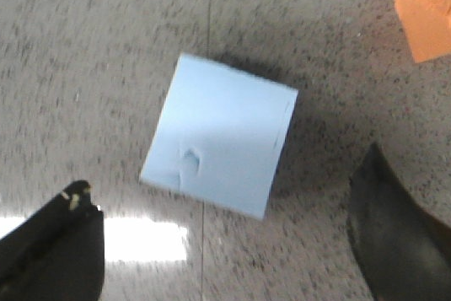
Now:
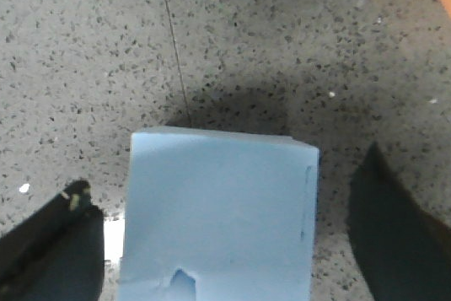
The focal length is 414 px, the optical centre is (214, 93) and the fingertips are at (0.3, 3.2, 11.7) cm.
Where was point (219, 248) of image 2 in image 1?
[220, 141]
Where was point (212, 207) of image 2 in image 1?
[221, 114]
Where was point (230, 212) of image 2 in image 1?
[232, 119]
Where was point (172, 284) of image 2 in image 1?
[184, 159]
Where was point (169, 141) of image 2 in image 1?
[201, 67]
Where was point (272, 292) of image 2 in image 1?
[247, 177]
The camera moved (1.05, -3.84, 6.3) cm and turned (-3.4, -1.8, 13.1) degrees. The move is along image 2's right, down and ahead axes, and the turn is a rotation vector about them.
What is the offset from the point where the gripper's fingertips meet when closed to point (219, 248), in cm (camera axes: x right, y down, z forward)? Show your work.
Same point in image 1: (220, 141)
Lens distortion: small
Without the rotation = (220, 141) rotated by (3.4, 1.8, -13.1) degrees = (241, 112)
Shift in y = 112 - 248 = -136 px
Pixels from centre = 112 - 93 = 19 px
Depth = (focal length * move down - pixels from centre * move ahead) / shift = (414 * (-3.84) - 19 * 6.3) / (-136) = (-1589.76 - 119.7) / (-136) = -1709.46 / (-136) = 12.6 cm
Right of the camera = (x - centre x) * depth / focal length = (219 - 214) * 12.6 / 414 = 0.2 cm
Down from the camera = (y - centre y) * depth / focal length = (248 - 93) * 12.6 / 414 = 4.7 cm
From the fingertips = (right, down, depth) - fingertips = (0.2, 4.7, 12.6) - (0.3, 3.2, 11.7) = (-0.1, 1.5, 0.9) cm
Would closing now pinch that exact spot? maybe
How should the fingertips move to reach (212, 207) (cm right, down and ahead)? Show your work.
Same point in image 1: (221, 114)
Lens distortion: small
Without the rotation = (221, 114) rotated by (3.4, 1.8, -13.1) degrees = (236, 86)
Shift in y = 86 - 207 = -121 px
Pixels from centre = 86 - 93 = -7 px
Depth = (focal length * move down - pixels from centre * move ahead) / shift = (414 * (-3.84) - (-7) * 6.3) / (-121) = (-1589.76 - (-44.1)) / (-121) = -1545.66 / (-121) = 12.8 cm
Right of the camera = (x - centre x) * depth / focal length = (212 - 214) * 12.8 / 414 = -0.1 cm
Down from the camera = (y - centre y) * depth / focal length = (207 - 93) * 12.8 / 414 = 3.5 cm
From the fingertips = (right, down, depth) - fingertips = (-0.1, 3.5, 12.8) - (0.3, 3.2, 11.7) = (-0.4, 0.3, 1.1) cm
Would closing now pinch that exact spot? maybe
